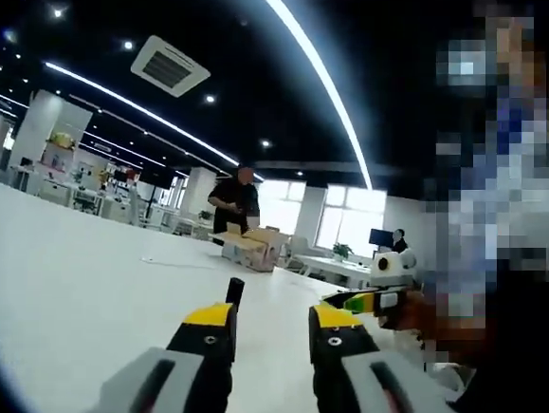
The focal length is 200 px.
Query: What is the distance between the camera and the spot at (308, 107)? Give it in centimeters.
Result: 278.2 centimeters.
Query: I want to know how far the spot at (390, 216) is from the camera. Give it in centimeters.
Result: 428.4 centimeters.
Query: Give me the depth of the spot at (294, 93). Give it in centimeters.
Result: 252.3 centimeters.
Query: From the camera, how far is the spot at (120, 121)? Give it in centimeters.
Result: 372.6 centimeters.
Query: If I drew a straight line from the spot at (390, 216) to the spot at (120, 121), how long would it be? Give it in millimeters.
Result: 7292 millimeters.
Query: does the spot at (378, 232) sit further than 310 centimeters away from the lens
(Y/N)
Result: Y.
